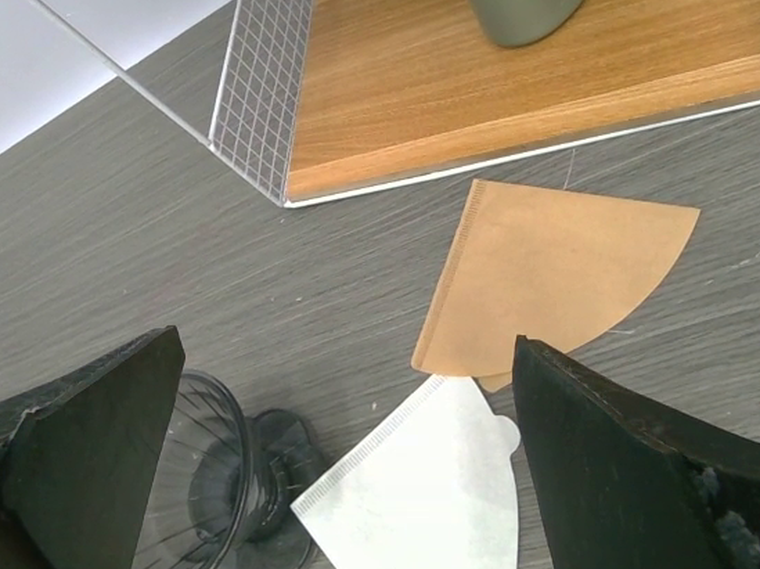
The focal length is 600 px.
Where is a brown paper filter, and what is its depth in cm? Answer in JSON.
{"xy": [561, 255], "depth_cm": 30.3}
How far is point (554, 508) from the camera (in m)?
0.119
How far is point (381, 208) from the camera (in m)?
0.375
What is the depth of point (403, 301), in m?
0.342
